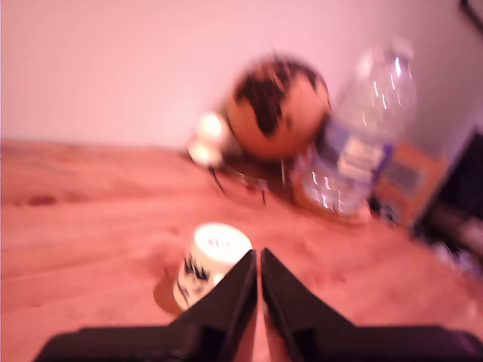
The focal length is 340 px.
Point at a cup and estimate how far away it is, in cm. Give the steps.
Location: (207, 264)
Opposite edges: (172, 292), (234, 227)
Span in the image = √((234 - 172)² + (292 - 227)²) = 90 px
True span ≈ 10.8 cm
Depth = focal length × true span / span in the image = 340 × 10.8 / 90 = 40.8 cm
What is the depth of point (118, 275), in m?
0.41
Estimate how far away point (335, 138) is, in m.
0.71
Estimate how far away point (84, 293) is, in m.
0.38
